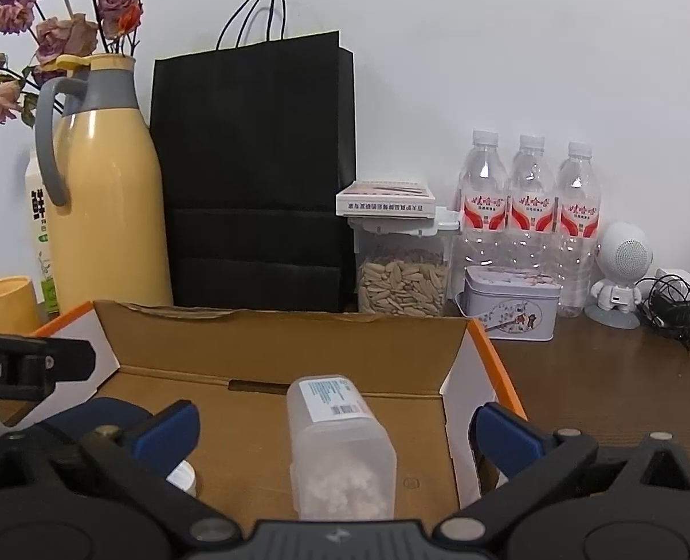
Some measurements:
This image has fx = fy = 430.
**Is the seed jar at (402, 280) out past 30 in from the camera?**
no

**what is distance of the translucent plastic container at (338, 446) to the camera
Give it in inches.**
7.1 in

**Estimate the camera's range to the tin at (510, 308). Give it in inches.**
16.9 in

**Estimate, in the real 3D scene, the distance from the seed jar at (402, 280) to the tin at (510, 308). Give it in inches.**
4.8 in

**Find the distance between the surface at (297, 78) and the camera. Give it in inches.**
16.7 in

**For this image, determine the depth of the surface at (226, 367). Give it in inches.**
13.3 in

